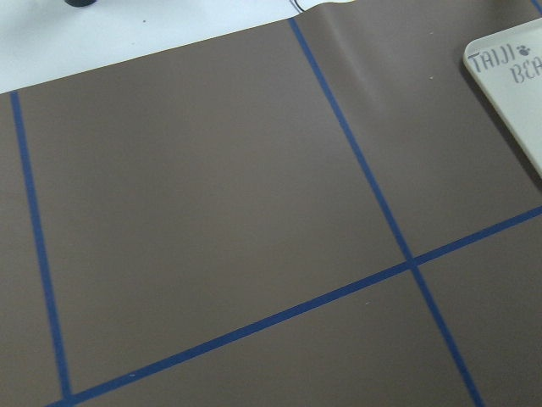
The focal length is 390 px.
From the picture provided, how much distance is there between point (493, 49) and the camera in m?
0.60

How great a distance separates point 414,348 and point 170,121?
1.336 feet

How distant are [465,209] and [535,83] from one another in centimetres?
24.5

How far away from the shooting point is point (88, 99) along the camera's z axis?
0.52 metres

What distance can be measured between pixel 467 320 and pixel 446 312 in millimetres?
26

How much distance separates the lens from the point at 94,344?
0.42 metres

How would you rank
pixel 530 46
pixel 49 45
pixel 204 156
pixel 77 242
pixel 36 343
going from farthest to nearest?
pixel 49 45
pixel 530 46
pixel 204 156
pixel 77 242
pixel 36 343

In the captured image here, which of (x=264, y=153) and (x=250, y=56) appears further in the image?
(x=250, y=56)

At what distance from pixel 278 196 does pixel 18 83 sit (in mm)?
468

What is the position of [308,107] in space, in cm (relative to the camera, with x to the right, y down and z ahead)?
(5.1, -13.5, 54.1)

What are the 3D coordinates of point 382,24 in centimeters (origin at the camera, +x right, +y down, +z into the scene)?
(16.9, -27.6, 59.9)

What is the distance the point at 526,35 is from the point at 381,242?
426 mm

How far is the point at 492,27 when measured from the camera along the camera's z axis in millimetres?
612

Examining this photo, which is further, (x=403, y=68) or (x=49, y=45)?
(x=49, y=45)

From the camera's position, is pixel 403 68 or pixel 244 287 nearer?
pixel 244 287

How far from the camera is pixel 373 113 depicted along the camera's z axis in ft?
1.79

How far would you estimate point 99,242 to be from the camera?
1.506 feet

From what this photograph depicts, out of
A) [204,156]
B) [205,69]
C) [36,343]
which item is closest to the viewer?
[36,343]

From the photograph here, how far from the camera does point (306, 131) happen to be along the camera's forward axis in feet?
1.73

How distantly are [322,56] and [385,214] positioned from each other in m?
0.25

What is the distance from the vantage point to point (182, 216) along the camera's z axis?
0.48 m

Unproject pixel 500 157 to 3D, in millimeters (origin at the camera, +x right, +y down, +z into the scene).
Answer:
(311, -66, 534)

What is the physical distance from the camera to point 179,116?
1.714ft
